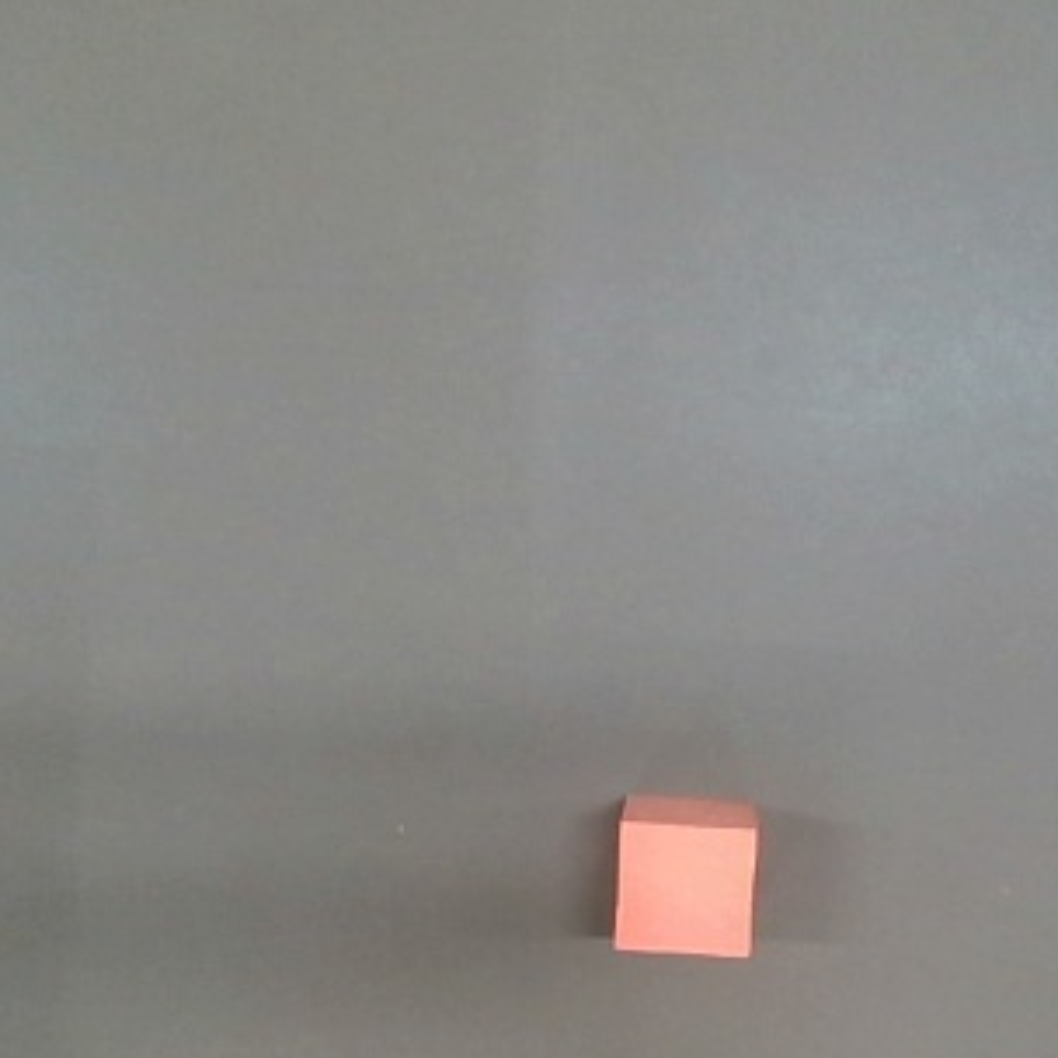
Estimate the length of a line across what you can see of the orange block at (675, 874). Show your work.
Real size: about 5.9 cm
Edges: (621, 872), (754, 879)
Size in the image = sqrt((754 - 621)^2 + (879 - 872)^2) = 133 px
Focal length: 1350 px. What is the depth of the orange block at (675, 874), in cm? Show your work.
Distance from the camera = focal length * real size / size in the image = 1350 * 5.9 / 133 = 59.9 cm
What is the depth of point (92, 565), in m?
0.64
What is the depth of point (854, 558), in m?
0.64
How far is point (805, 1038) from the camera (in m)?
0.68
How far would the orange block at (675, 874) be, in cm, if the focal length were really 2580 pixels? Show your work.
Distance from the camera = focal length * real size / size in the image = 2580 * 5.9 / 133 = 114.5 cm
